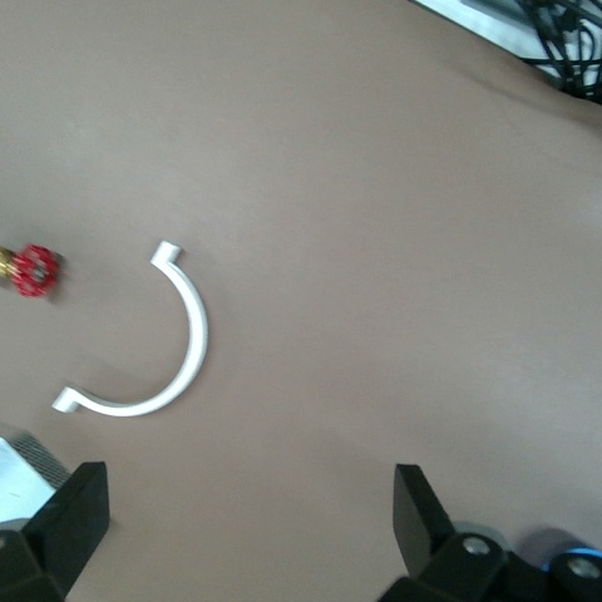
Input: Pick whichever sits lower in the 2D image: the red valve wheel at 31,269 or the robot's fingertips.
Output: The robot's fingertips are lower in the 2D image.
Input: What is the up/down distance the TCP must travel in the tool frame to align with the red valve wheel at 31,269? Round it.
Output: Moving 7 cm up aligns it.
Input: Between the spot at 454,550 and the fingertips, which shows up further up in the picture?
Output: The fingertips are further up in the picture.
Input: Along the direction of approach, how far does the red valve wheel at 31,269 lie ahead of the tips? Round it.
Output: Looks like 30 cm.
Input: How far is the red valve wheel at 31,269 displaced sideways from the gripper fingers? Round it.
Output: Should be 23 cm left.
